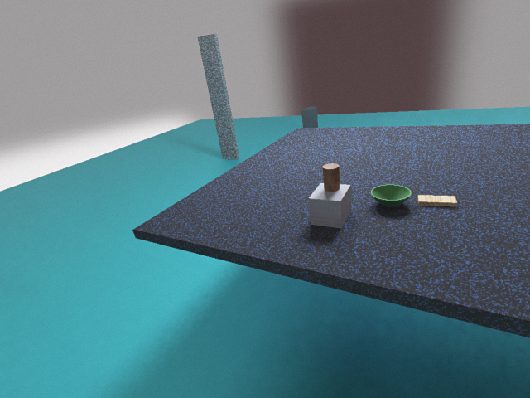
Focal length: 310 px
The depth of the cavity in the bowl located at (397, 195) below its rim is 3.0 cm.
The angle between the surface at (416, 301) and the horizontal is 89 deg.
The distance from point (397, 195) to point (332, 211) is 20.4 cm.
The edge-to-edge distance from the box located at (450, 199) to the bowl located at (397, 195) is 2.6 cm.
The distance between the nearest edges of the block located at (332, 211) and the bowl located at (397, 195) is 5.2 cm.
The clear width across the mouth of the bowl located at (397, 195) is 8.6 cm.
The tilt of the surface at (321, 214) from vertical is 0 deg.
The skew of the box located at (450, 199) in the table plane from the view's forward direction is 65 deg.
